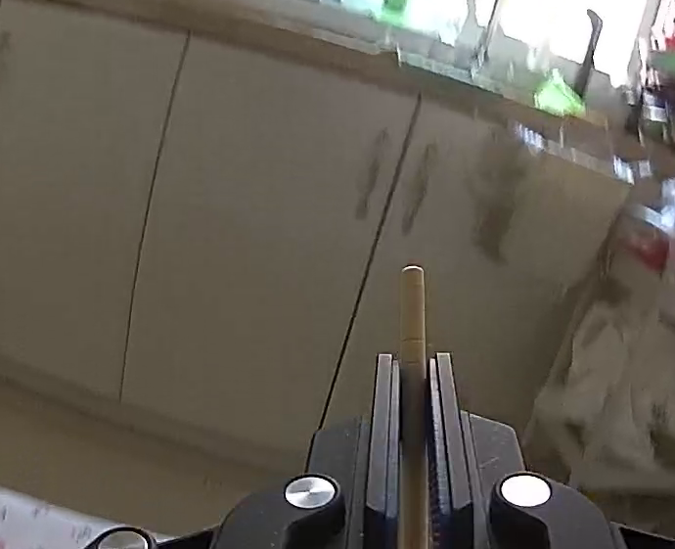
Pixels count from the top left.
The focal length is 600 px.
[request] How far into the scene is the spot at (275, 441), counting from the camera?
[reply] 109.0 cm
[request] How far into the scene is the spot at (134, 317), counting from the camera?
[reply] 101.9 cm
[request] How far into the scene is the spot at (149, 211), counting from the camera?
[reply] 95.6 cm
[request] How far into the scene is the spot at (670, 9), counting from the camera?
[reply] 122.0 cm
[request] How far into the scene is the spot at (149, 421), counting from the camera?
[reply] 109.3 cm
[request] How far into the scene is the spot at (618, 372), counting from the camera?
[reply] 77.5 cm
